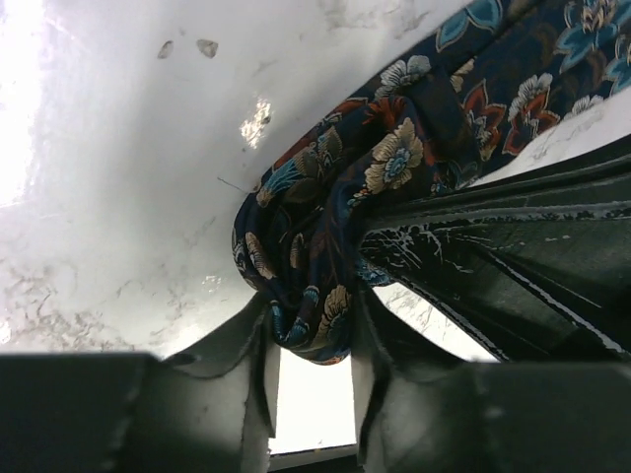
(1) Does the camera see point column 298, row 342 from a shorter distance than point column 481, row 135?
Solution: yes
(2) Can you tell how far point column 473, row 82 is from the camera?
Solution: 14cm
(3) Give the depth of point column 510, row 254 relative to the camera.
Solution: 10cm
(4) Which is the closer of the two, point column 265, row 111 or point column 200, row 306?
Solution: point column 265, row 111
